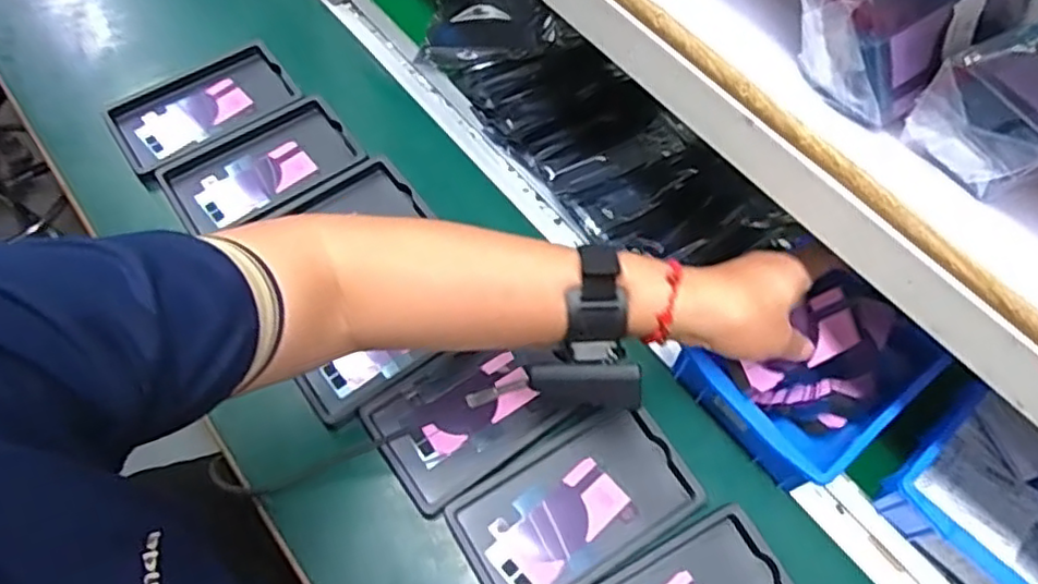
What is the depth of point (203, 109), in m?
0.650
